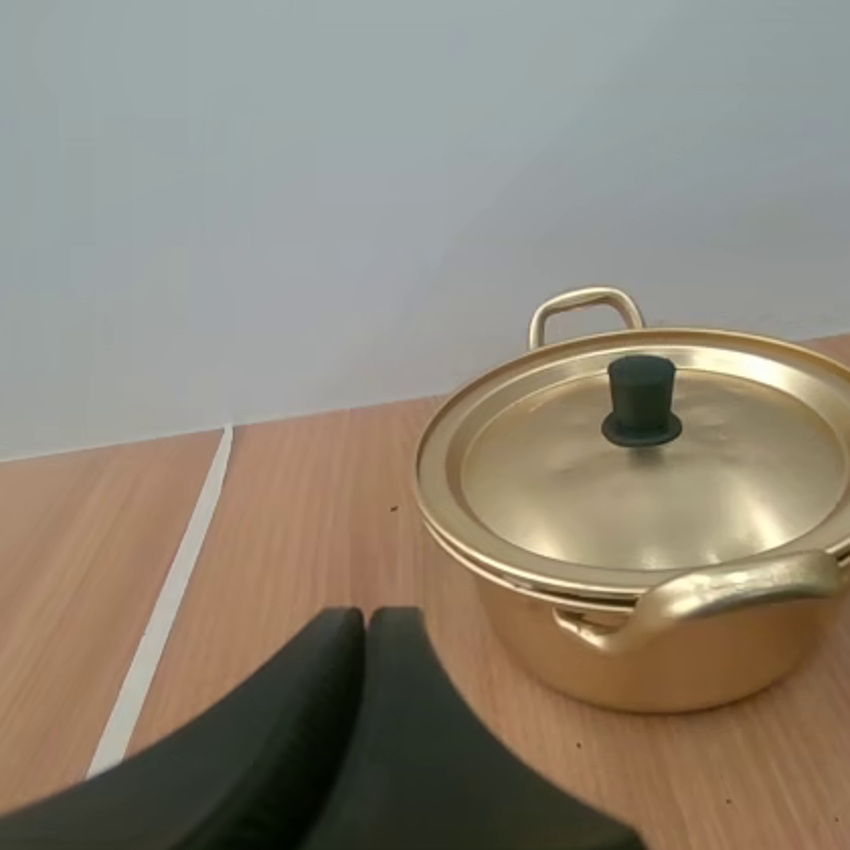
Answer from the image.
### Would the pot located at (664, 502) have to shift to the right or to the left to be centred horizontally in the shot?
left

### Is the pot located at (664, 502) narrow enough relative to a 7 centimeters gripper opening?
no

